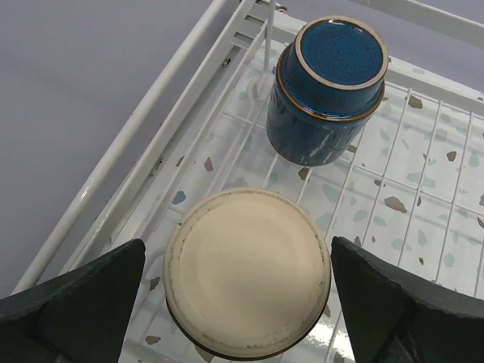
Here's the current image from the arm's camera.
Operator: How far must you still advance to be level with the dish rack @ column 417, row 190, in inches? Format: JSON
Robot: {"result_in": 4.1}
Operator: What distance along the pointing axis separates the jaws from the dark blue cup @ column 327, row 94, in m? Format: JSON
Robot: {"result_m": 0.064}
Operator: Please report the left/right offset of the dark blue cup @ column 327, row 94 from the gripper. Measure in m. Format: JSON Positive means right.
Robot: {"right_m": 0.045}
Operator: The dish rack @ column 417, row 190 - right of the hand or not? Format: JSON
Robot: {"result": true}
